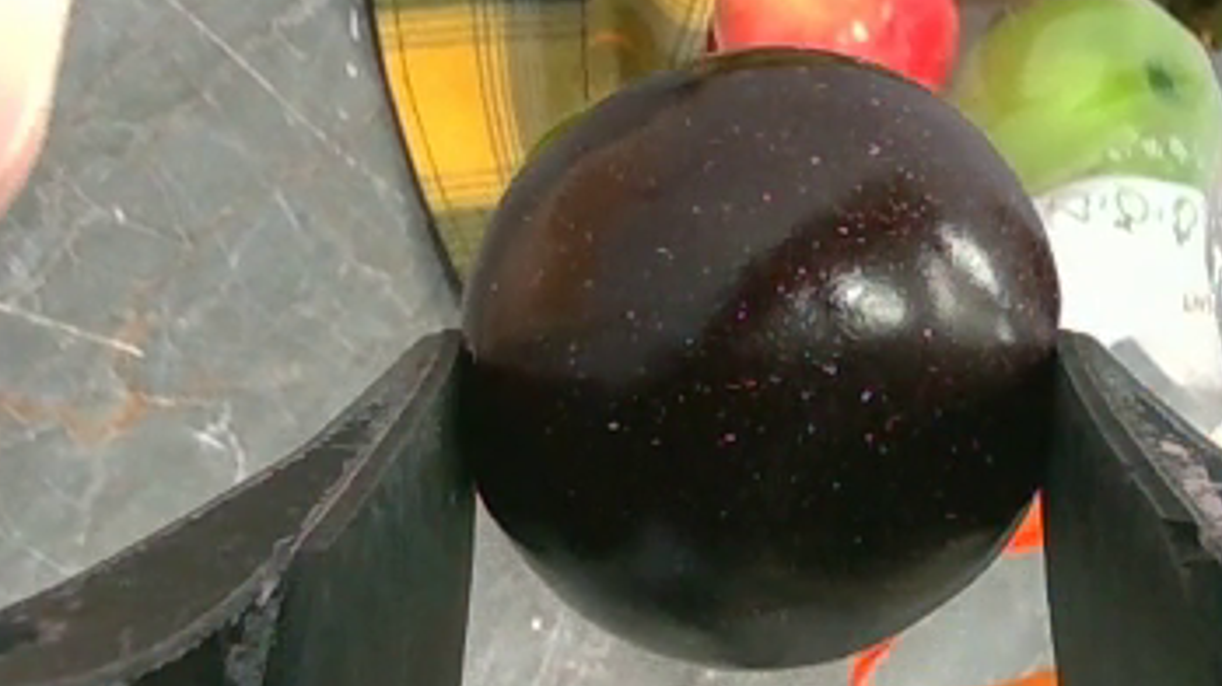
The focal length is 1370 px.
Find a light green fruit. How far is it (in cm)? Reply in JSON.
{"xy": [1087, 85], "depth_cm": 37.3}
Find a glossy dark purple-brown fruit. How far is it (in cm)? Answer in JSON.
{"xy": [758, 323], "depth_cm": 12.2}
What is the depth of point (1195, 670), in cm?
8.4
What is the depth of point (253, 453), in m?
0.31
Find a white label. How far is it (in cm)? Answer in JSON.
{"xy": [1132, 253], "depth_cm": 31.8}
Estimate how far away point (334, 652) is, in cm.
8.7
